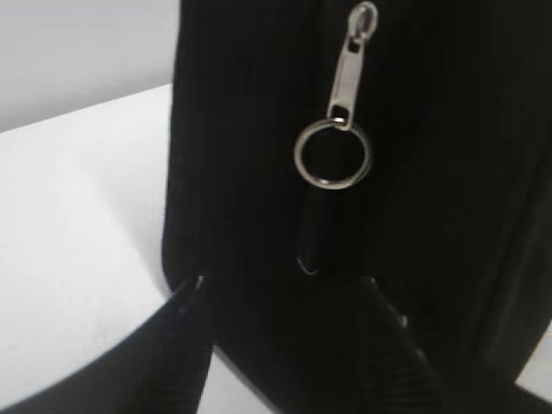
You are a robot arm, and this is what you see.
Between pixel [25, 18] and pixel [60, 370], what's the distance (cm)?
Best guess: 26.4 cm.
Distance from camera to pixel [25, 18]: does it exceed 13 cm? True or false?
True
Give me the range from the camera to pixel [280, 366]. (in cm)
Somewhere near 18.6 cm.
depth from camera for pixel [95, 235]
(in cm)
25.1 cm from the camera.
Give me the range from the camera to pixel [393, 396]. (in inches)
Around 3.4 in.
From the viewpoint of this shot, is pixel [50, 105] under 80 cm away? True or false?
True
